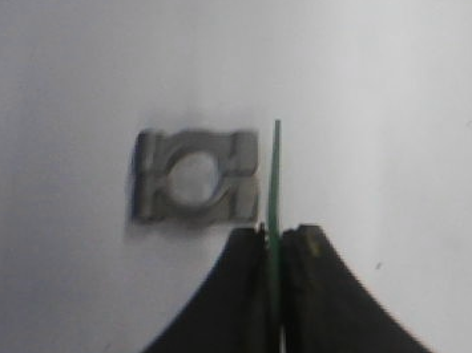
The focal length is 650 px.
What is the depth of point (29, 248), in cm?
27.7
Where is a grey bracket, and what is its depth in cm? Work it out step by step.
Position in the image: (233, 202)
Endpoints: (134, 177), (254, 177)
Size in the image = 254 - 134 = 120 px
Physical size ≈ 5.1 cm
Distance = focal length × physical size / size in the image = 650 × 5.1 / 120 = 27.6 cm
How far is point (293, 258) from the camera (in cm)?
10.9
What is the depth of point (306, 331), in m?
0.09
